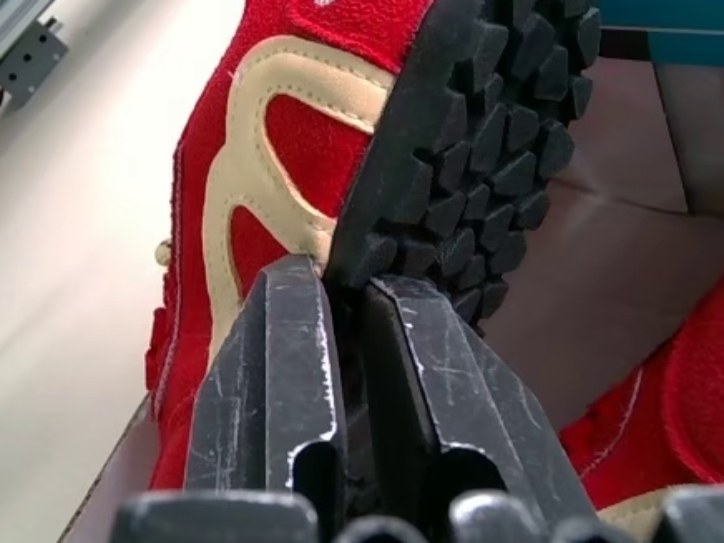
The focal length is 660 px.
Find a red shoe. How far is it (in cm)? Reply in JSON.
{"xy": [376, 128], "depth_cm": 9.7}
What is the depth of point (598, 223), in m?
0.217
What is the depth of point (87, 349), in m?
0.339
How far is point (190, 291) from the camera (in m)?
0.141
